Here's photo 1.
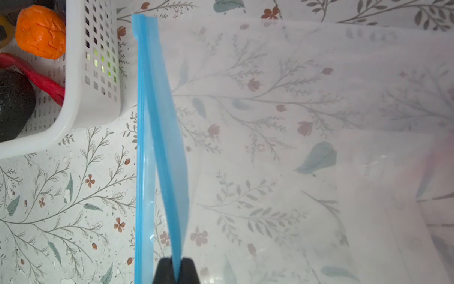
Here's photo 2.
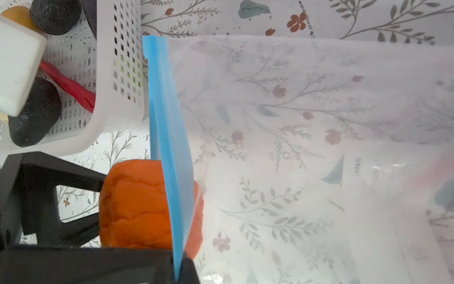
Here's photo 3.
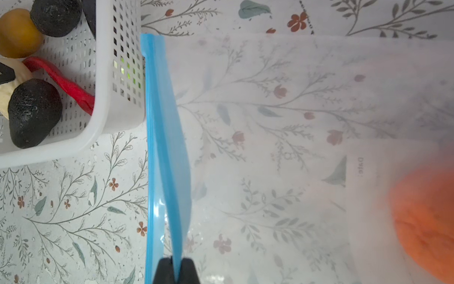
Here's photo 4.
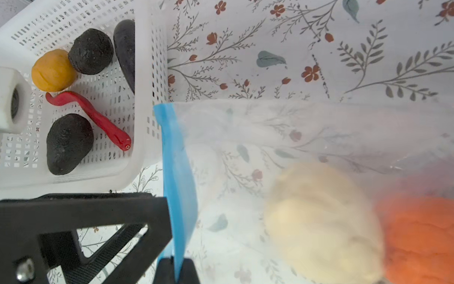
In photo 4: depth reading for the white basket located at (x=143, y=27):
9.0 inches
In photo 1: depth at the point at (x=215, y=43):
9.7 inches
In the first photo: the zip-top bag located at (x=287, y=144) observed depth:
8.9 inches
